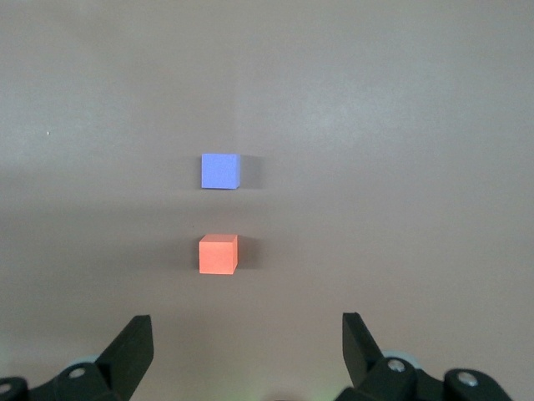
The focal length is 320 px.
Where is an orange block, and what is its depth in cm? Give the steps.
Position in the image: (218, 248)
Endpoints: (199, 254), (237, 254)
Size in pixels = 237 - 199 = 38 px
Physical size ~ 6.8 cm
Distance from the camera = focal length * physical size / size in pixels = 320 * 6.8 / 38 = 57.3 cm
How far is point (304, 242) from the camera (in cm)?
63.6
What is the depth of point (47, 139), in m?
0.628
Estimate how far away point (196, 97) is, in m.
0.602
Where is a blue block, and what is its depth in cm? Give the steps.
Position in the image: (221, 169)
Endpoints: (202, 171), (239, 171)
Size in pixels = 239 - 202 = 37 px
Physical size ~ 6.5 cm
Distance from the camera = focal length * physical size / size in pixels = 320 * 6.5 / 37 = 56.2 cm
